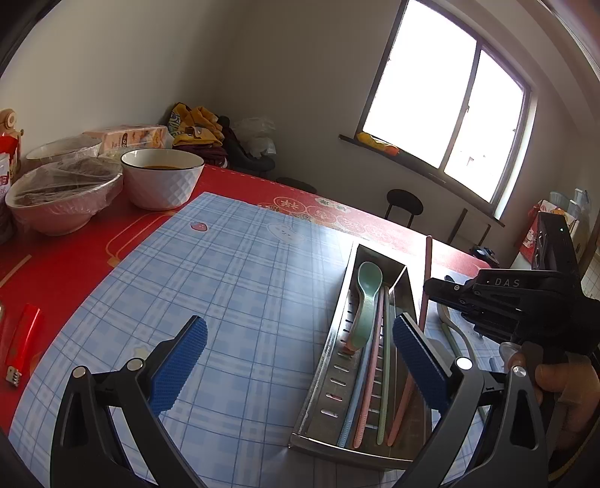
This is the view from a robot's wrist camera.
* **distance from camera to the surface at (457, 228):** 140.0 centimeters.
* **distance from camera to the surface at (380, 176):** 127.2 centimeters.
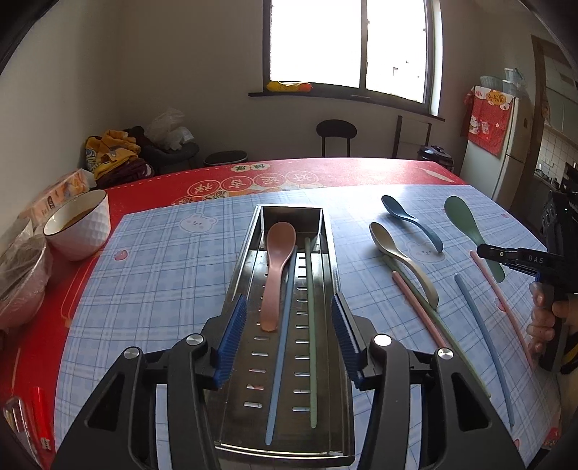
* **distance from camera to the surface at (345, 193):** 42.9 centimeters.
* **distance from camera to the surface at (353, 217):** 35.2 centimeters.
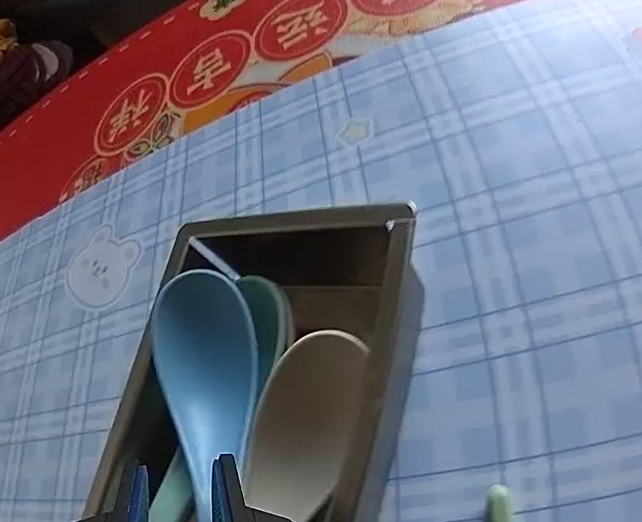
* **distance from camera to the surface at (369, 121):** 25.0 centimeters.
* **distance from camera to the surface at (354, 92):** 26.5 centimeters.
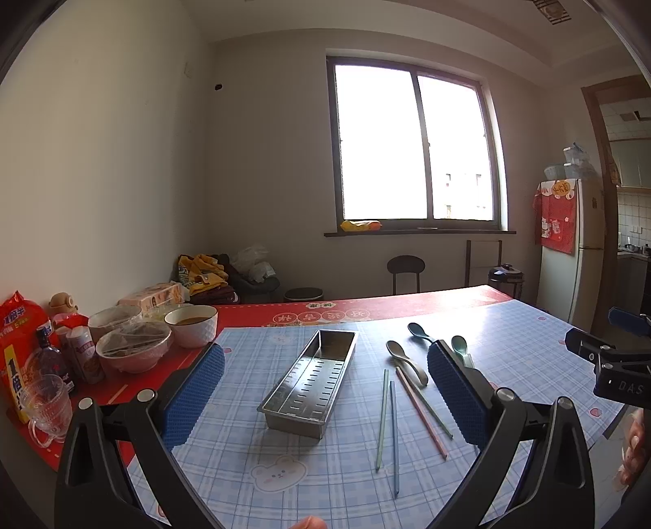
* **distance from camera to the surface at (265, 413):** 28.9 centimeters.
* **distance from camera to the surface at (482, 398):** 6.2 centimeters.
